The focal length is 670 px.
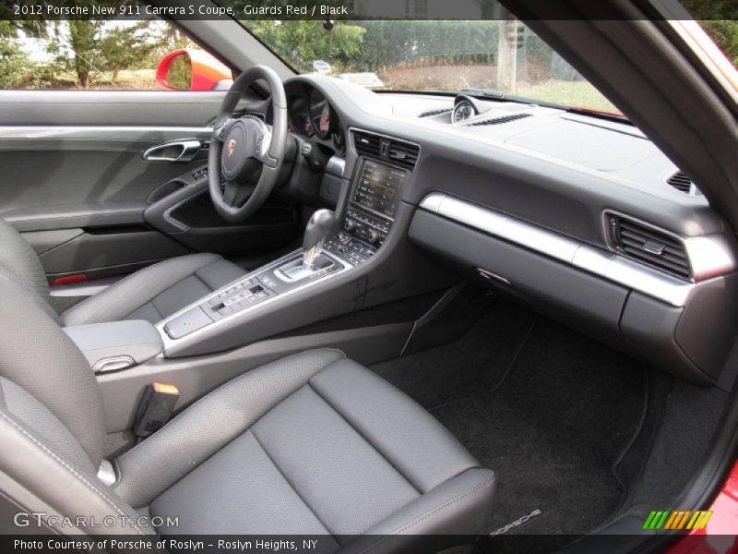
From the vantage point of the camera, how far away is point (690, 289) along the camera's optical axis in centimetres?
129

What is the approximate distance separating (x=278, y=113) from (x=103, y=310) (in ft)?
2.72

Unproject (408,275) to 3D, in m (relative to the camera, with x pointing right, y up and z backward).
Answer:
(0.13, 0.00, -2.15)

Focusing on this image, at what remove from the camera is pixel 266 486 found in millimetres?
1362

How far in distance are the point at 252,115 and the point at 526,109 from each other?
974 millimetres

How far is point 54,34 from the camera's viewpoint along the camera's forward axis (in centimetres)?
253

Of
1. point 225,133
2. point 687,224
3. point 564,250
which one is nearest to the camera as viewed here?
point 687,224

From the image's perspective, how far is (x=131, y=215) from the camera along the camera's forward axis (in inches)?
107

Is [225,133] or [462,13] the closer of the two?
[462,13]

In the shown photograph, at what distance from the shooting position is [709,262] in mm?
1273

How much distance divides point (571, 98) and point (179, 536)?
160cm

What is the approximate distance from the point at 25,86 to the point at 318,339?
5.33 ft

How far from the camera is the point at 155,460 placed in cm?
141

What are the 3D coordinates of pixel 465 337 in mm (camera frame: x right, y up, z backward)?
(341, -214, -2361)

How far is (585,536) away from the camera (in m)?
1.39

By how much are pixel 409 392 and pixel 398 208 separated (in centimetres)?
63

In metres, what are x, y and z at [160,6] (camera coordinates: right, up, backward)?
(-0.79, 1.03, -2.53)

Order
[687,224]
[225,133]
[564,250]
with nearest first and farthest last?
[687,224] < [564,250] < [225,133]

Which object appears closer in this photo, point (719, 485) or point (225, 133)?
point (719, 485)

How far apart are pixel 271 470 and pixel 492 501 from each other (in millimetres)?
456

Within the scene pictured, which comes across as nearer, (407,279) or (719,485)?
(719,485)

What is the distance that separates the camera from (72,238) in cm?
259

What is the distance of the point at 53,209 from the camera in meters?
2.62
